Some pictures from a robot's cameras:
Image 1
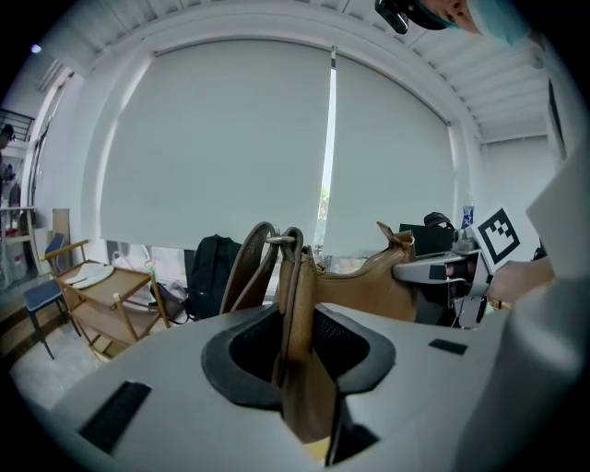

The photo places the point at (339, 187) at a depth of 83.2 centimeters.
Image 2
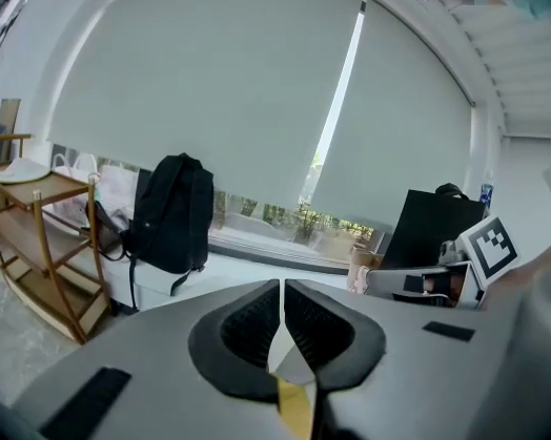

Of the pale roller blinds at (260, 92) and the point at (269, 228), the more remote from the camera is the point at (269, 228).
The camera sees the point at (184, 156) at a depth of 55.8 centimeters.
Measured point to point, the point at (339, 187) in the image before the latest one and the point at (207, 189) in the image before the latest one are 79.6 centimeters apart.
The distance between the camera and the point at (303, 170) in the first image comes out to 80.3 centimeters.
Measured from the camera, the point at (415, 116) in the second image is 72.5 centimeters away.
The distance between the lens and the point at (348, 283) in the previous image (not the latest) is 15.5 centimeters.
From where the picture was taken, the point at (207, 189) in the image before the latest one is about 70.5 centimeters away.
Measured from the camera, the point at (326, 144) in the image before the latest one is 78.9 centimeters away.
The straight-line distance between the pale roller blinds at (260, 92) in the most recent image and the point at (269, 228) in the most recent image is 98.3 centimeters.
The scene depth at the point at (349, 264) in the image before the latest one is 131.8 centimeters.
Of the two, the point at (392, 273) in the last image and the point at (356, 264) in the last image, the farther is the point at (356, 264) in the last image.
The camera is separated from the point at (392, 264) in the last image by 63.1 centimeters.
